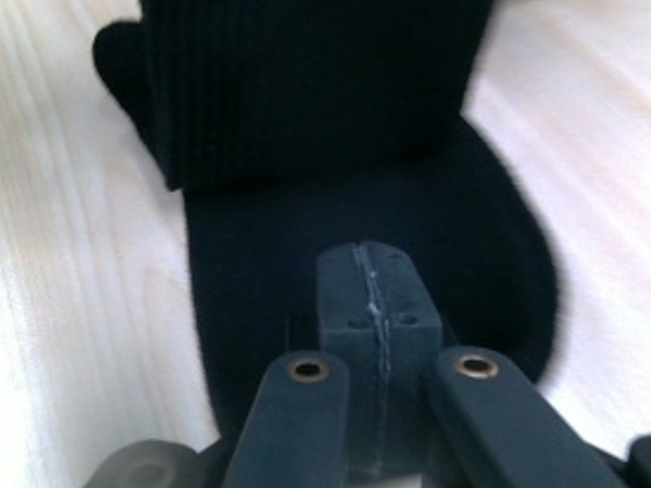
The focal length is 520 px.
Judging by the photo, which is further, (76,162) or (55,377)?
(76,162)

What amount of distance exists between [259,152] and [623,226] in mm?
98

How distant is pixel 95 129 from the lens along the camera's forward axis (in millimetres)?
163

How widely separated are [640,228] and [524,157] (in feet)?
0.117

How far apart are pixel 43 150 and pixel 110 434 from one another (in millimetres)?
93

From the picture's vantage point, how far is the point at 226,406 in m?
0.109

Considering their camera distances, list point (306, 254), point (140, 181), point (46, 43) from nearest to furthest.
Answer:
point (306, 254)
point (140, 181)
point (46, 43)

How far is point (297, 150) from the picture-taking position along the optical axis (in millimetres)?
122

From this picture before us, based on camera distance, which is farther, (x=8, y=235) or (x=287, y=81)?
(x=8, y=235)

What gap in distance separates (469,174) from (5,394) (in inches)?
4.93

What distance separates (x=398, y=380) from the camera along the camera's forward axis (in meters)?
0.065

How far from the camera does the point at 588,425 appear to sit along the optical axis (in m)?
0.116

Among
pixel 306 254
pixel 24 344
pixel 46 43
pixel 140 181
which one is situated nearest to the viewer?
pixel 306 254

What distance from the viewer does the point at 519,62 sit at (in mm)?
168

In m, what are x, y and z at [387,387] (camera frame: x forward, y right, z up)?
(0.065, 0.008, -0.018)

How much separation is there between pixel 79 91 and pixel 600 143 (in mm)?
165

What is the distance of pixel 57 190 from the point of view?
153 mm

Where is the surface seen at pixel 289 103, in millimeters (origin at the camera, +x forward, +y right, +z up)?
(119, -8, 32)

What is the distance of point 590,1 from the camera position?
17.9 cm

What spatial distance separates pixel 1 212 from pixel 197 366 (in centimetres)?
8.0

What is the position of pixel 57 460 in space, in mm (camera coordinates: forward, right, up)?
(117, -62, -51)

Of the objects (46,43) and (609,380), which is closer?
(609,380)

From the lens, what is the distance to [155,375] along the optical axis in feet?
0.411
